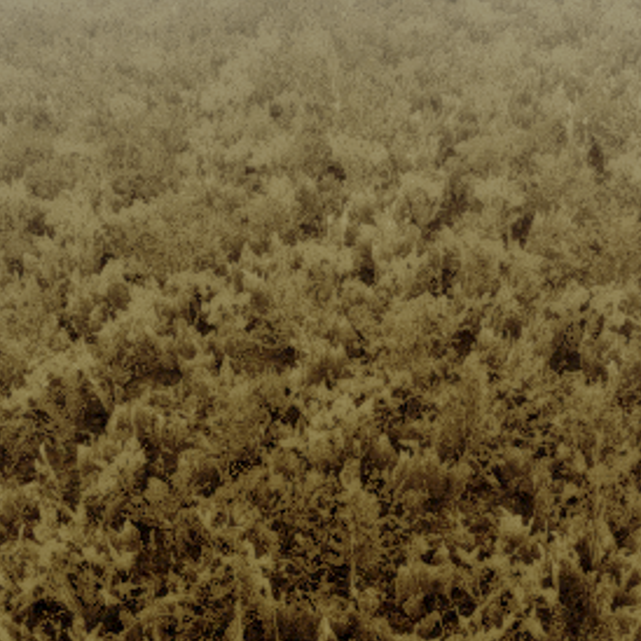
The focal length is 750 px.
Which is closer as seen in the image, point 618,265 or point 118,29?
point 618,265

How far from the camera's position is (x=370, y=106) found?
25.6 ft

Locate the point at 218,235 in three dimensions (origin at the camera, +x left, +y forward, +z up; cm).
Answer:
(87, 621, 72)

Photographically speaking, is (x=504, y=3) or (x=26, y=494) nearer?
(x=26, y=494)

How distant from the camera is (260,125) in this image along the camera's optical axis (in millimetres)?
7417

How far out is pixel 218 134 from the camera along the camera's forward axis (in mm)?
7739

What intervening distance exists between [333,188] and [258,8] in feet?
16.5

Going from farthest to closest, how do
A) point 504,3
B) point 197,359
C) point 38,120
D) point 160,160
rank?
point 504,3 > point 38,120 > point 160,160 > point 197,359

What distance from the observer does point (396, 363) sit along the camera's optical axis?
4.86 m

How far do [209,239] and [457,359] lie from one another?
80.3 inches

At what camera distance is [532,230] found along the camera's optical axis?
596 cm

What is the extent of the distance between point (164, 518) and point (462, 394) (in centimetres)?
180

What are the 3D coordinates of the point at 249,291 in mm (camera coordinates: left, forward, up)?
(561, 5659, 230)

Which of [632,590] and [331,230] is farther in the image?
[331,230]

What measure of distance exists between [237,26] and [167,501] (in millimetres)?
8447

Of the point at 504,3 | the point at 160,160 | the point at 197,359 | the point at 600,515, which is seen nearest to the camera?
the point at 600,515

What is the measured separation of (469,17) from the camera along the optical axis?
9.83 m

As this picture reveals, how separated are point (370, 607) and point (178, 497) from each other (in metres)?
1.17

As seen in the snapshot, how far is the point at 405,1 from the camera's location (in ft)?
32.6

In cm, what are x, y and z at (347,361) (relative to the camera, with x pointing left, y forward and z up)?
(-16, 501, -26)

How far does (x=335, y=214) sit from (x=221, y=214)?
1.05 m

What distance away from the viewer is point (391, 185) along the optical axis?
255 inches

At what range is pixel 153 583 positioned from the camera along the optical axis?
3.78 m
